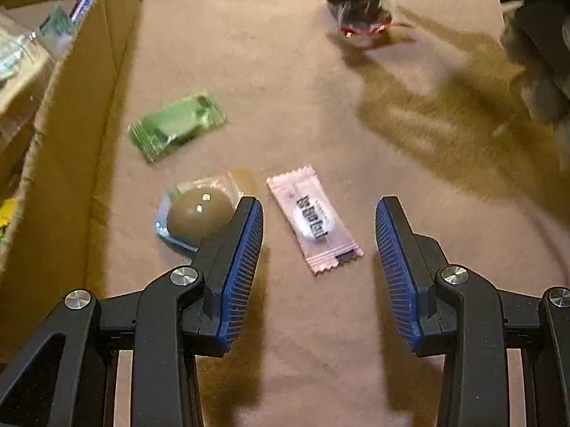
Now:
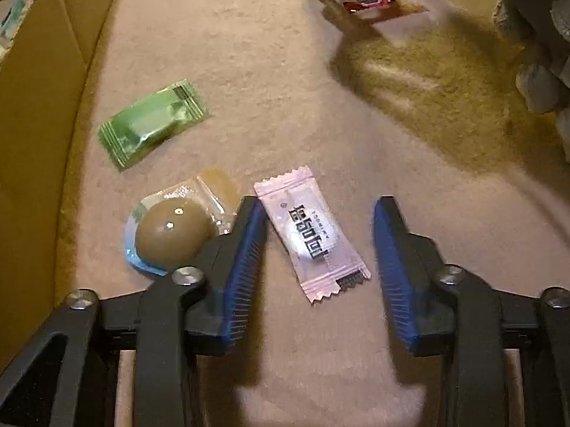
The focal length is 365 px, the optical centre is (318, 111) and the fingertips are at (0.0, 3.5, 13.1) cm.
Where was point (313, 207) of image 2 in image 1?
[316, 198]
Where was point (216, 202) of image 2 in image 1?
[238, 190]
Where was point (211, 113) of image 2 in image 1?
[229, 120]
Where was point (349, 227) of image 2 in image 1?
[346, 216]
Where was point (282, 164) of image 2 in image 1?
[289, 164]
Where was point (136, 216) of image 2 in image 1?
[172, 198]
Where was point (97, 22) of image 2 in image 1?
[124, 36]
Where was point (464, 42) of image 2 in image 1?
[444, 70]
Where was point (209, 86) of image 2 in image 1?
[227, 97]
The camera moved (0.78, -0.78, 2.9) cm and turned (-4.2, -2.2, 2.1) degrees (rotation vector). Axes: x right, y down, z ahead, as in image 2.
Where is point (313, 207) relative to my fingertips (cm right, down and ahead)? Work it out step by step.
Same point in image 1: (316, 198)
Lens distortion: small
Without the rotation = (316, 198) rotated by (4.2, 2.2, -2.1) degrees = (333, 170)
Parallax in y = 170 - 207 = -37 px
Pixels from centre = 170 - 111 = 59 px
Depth = (focal length * move down - pixels from centre * move ahead) / parallax = (365 * (-0.78) - 59 * 2.9) / (-37) = (-284.7 - 171.1) / (-37) = -455.8 / (-37) = 12.3 cm
Right of the camera = (x - centre x) * depth / focal length = (313 - 318) * 12.3 / 365 = -0.2 cm
Down from the camera = (y - centre y) * depth / focal length = (207 - 111) * 12.3 / 365 = 3.2 cm
From the fingertips = (right, down, depth) - fingertips = (-0.2, 3.2, 12.3) - (0.0, 3.5, 13.1) = (-0.2, -0.3, -0.8) cm
Would closing now pinch that exact spot? yes
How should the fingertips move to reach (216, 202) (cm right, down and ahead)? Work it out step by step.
Same point in image 1: (238, 190)
Lens distortion: small
Without the rotation = (238, 190) rotated by (4.2, 2.2, -2.1) degrees = (256, 164)
Parallax in x = 256 - 216 = 40 px
Pixels from centre = 256 - 318 = -62 px
Depth = (focal length * move right - pixels from centre * move ahead) / parallax = (365 * 0.78 - (-62) * 2.9) / 40 = (284.7 - (-179.8)) / 40 = 464.5 / 40 = 11.6 cm
Right of the camera ~ -3.4 cm
Down from the camera ~ 3.0 cm
From the fingertips = (right, down, depth) - fingertips = (-3.4, 3.0, 11.6) - (0.0, 3.5, 13.1) = (-3.4, -0.5, -1.5) cm
Would closing now pinch that exact spot? maybe
